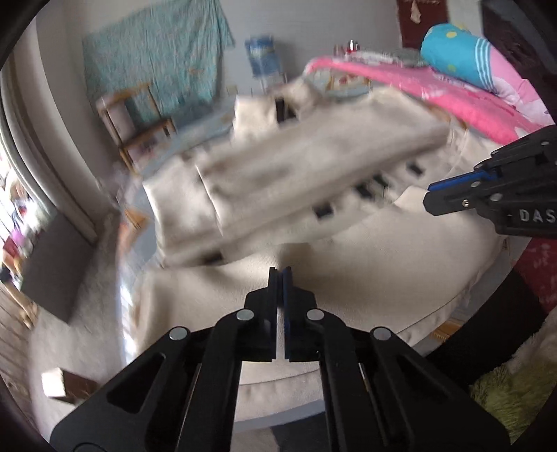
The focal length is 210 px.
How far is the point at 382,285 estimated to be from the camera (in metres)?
0.115

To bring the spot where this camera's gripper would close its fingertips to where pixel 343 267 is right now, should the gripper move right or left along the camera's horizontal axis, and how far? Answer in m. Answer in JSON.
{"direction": "right", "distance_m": 0.041}

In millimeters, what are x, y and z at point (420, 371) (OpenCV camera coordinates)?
(44, 47, 43)

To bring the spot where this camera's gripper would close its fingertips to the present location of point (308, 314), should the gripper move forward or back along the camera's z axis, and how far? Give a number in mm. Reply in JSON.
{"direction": "back", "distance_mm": 55}

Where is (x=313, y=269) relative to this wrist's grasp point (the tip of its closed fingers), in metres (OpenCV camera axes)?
(0.021, -0.004, 0.001)

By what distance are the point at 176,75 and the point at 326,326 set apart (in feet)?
6.774

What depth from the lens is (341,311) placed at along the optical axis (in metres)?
0.110

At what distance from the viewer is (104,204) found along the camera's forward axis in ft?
3.965

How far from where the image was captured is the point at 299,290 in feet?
0.315

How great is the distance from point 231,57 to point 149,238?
1.984 m

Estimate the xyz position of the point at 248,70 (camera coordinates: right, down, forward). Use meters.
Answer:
(-0.302, -1.414, 1.628)

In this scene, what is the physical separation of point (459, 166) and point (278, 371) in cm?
27.4

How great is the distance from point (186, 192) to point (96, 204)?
1.601m

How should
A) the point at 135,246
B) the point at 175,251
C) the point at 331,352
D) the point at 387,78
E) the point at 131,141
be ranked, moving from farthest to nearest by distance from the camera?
1. the point at 131,141
2. the point at 387,78
3. the point at 135,246
4. the point at 175,251
5. the point at 331,352

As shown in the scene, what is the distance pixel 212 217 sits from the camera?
192mm

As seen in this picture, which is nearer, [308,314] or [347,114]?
[308,314]

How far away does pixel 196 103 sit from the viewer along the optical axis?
5.159ft

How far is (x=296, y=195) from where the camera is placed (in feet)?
0.637

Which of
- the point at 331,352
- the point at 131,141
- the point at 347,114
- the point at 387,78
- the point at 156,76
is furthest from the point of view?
the point at 156,76

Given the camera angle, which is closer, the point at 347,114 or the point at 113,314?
the point at 347,114

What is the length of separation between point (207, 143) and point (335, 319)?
1.229 ft

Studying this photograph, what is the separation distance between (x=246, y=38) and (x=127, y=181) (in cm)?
158.8

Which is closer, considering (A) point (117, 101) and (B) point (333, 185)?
(B) point (333, 185)

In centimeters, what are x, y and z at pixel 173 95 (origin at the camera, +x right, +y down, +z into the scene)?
(-93.7, -111.6, 147.6)

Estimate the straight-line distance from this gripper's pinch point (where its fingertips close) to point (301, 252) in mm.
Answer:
23

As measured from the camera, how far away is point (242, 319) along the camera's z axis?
73mm

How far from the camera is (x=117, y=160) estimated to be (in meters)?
1.376
